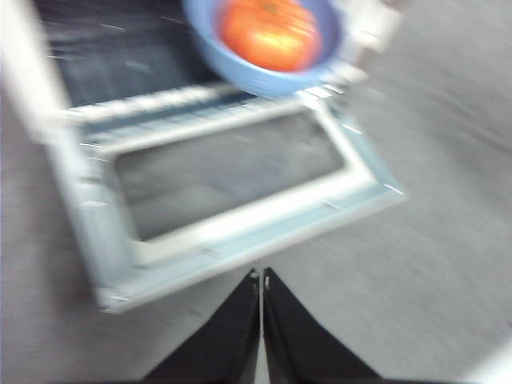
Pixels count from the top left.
Query: In the photo, do the fingertips sit to the right or to the left of the orange pumpkin at x=274, y=34?
Result: left
Query: Judging by the camera view, is the blue bowl at x=253, y=79 within 10 centimetres of the gripper's fingertips, straight-line? Return a boolean.
Result: false
